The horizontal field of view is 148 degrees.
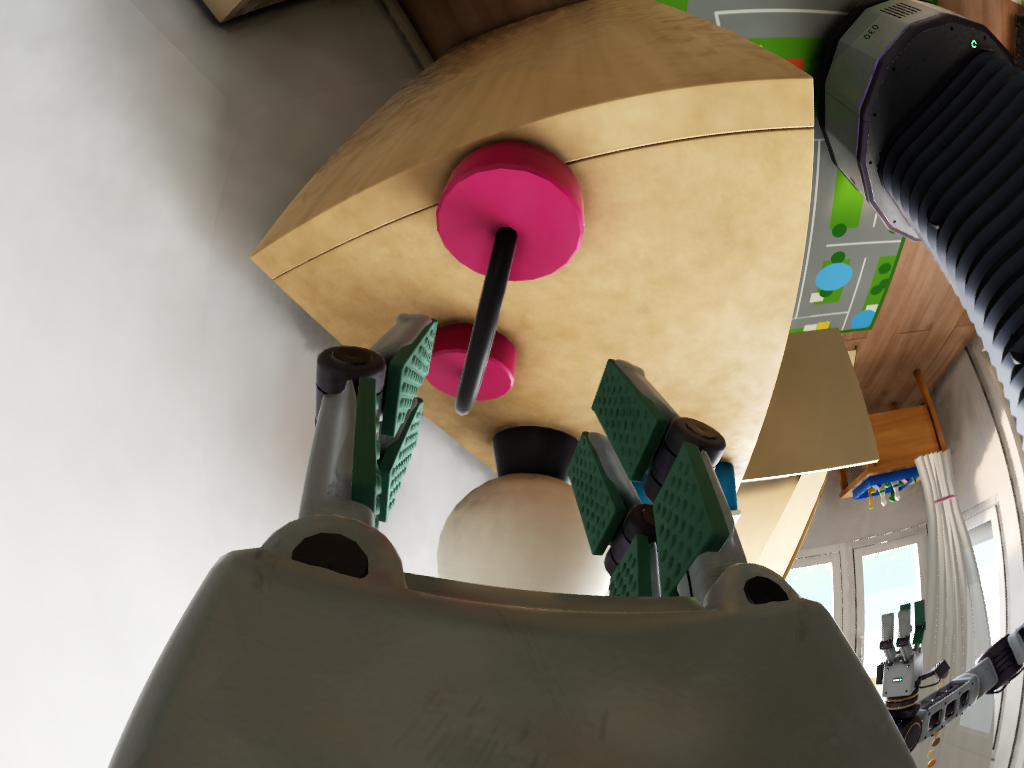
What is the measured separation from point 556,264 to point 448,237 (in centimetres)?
6.2

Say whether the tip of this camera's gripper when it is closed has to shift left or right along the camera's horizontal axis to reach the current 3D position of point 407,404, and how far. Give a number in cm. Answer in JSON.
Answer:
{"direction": "left", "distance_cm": 2.7}

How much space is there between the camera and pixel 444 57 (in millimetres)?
558

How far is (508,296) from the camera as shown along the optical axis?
0.940 ft

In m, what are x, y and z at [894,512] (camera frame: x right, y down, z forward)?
(2.238, 0.752, 1.465)

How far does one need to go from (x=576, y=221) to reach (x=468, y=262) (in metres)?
0.068

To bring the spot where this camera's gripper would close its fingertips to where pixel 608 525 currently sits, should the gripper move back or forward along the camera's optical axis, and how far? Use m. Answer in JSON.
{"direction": "back", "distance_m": 0.019}

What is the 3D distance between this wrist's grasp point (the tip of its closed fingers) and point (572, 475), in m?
0.039

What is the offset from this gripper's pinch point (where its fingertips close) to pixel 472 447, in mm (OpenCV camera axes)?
(-55, 77, 426)

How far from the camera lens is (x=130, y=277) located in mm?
213

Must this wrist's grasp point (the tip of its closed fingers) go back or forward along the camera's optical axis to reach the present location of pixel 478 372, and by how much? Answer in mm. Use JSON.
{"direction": "forward", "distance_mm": 88}

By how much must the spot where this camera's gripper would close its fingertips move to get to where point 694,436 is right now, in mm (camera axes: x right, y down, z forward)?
(45, 0, -40)

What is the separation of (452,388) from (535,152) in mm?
223

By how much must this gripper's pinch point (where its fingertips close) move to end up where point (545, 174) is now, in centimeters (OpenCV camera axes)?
(1.7, -11.2, 4.1)

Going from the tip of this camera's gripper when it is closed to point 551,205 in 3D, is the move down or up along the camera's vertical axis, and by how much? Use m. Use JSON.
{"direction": "up", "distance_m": 0.101}

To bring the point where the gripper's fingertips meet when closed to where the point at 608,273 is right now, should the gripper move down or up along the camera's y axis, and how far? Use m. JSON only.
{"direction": "up", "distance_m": 0.087}

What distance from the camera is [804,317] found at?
1217mm

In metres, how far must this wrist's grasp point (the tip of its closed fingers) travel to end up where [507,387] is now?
0.212

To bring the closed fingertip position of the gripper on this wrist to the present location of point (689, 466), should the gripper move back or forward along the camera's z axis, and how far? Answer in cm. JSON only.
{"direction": "back", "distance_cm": 5.0}

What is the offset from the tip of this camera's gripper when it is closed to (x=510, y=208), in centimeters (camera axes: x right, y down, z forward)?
(0.0, -10.2, 5.9)
